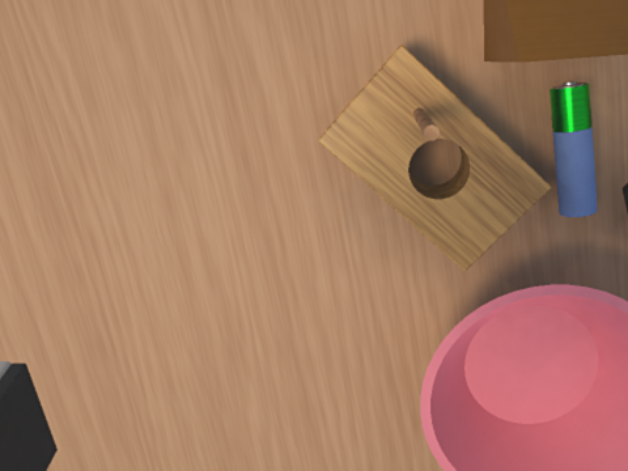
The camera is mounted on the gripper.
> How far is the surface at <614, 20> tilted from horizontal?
approx. 51 deg
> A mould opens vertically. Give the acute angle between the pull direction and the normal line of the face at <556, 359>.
approx. 0 deg
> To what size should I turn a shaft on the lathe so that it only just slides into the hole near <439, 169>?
approx. 2.2 centimetres
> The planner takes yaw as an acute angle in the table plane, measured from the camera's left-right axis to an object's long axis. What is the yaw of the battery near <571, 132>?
approx. 79 deg
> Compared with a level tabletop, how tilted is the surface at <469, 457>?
approx. 62 deg
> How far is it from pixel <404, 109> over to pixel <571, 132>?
approx. 6.4 centimetres
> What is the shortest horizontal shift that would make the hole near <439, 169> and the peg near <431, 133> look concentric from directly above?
approx. 2.1 centimetres
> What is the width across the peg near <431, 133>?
approx. 0.4 centimetres
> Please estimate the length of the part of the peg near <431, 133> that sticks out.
approx. 5.9 centimetres
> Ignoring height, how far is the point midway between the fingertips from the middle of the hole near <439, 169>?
approx. 2.5 centimetres
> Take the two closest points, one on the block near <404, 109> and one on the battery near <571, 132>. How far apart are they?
approx. 0.7 centimetres
